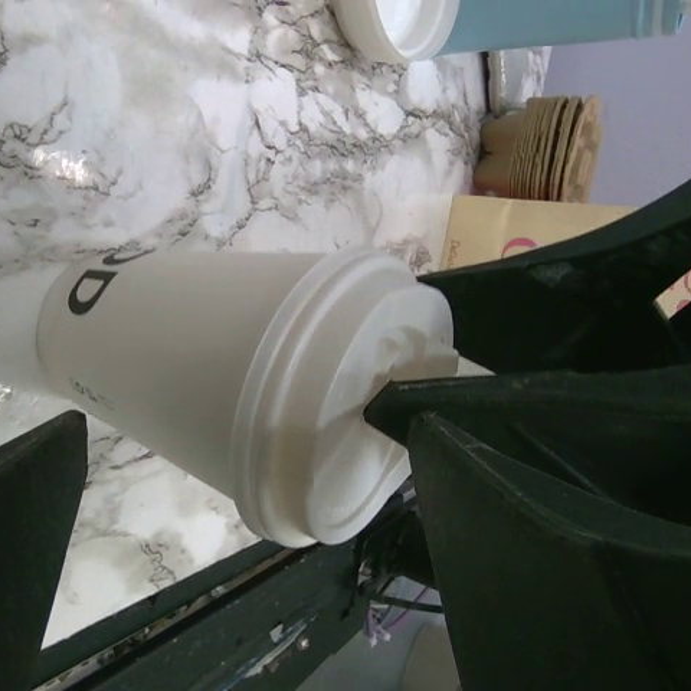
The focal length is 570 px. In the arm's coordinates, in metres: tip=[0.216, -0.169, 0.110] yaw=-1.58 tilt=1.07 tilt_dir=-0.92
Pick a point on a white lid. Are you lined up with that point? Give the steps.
White lid: at (390, 29)
Going straight down, the gripper lands at: (127, 386)
Offset right in the picture ≈ 0.225 m
Offset up in the picture ≈ 0.140 m
Picture right, in the arm's axes = (cos(yaw), sin(yaw)) = (cos(-1.58), sin(-1.58)) = (-0.009, -1.000)
Picture up, in the arm's axes = (-sin(yaw), cos(yaw)) = (1.000, -0.009)
Move = offset right × picture right + offset up × picture up = 0.225 × (-0.009, -1.000) + 0.140 × (1.000, -0.009) = (0.138, -0.226) m
Target = tip + move = (0.216, -0.169) + (0.138, -0.226) = (0.354, -0.395) m
Distance to move = √(0.138² + (-0.226)²) = 0.265 m
Lined up (within 0.02 m)? 0.265 ≥ 0.02, so no
